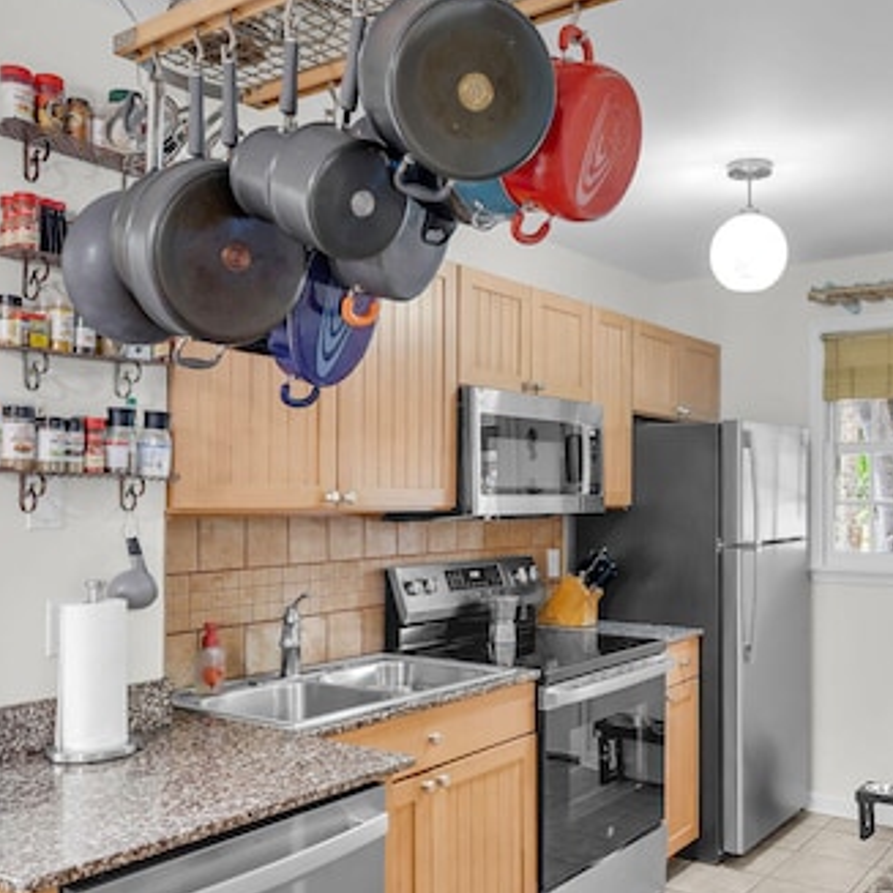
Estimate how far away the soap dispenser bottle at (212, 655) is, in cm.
272.3
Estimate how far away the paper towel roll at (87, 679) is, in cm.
206.4
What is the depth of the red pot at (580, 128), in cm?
138.1
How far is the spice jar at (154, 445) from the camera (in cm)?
228.5
